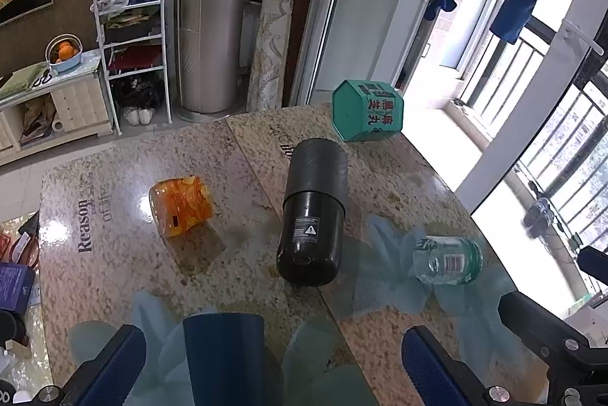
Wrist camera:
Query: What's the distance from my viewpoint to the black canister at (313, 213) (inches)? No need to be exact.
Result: 13 in
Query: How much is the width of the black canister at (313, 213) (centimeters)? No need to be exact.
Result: 7 cm
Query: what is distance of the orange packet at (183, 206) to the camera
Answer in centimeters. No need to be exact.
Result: 32 cm
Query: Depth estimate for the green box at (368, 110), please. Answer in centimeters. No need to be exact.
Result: 43 cm
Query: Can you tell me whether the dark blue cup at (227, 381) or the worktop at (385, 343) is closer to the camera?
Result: The dark blue cup
